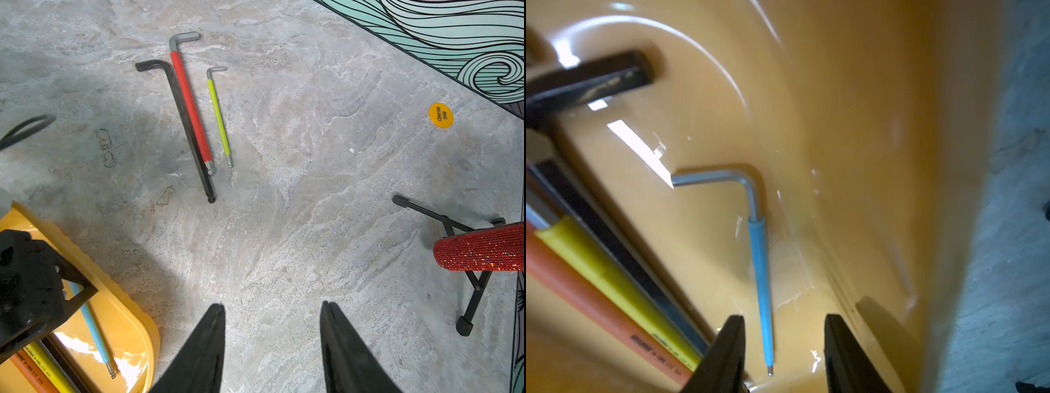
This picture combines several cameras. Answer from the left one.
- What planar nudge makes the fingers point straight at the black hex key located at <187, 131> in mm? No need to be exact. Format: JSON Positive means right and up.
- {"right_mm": -116, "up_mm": 1}
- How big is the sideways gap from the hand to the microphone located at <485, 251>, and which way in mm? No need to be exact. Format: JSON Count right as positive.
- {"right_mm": 229}
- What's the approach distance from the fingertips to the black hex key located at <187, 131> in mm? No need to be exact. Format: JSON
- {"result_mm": 263}
